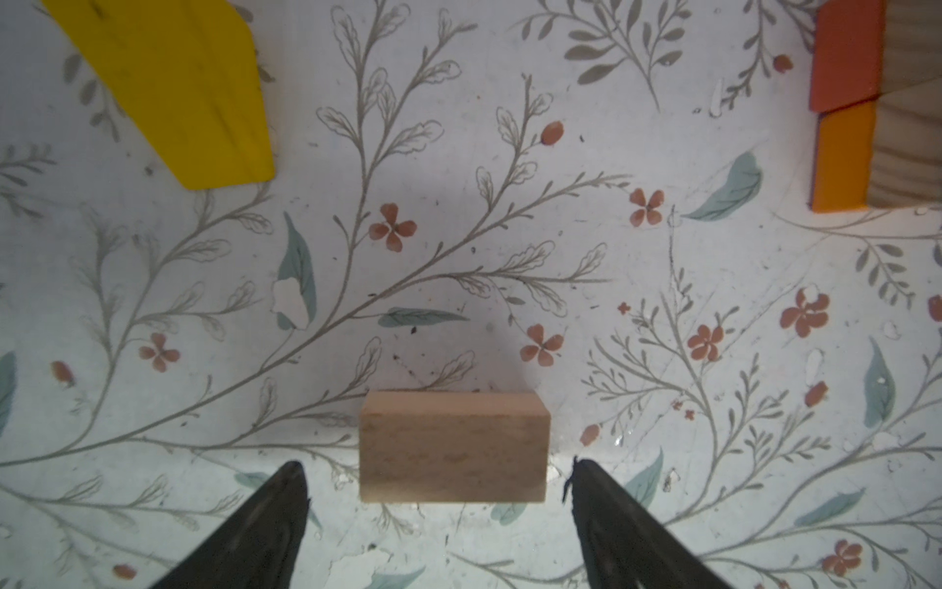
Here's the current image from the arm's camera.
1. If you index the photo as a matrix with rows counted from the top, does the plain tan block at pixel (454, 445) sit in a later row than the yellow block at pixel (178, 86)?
yes
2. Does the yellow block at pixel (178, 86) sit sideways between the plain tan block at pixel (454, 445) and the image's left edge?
yes
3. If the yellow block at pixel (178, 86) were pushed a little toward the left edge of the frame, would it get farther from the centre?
yes
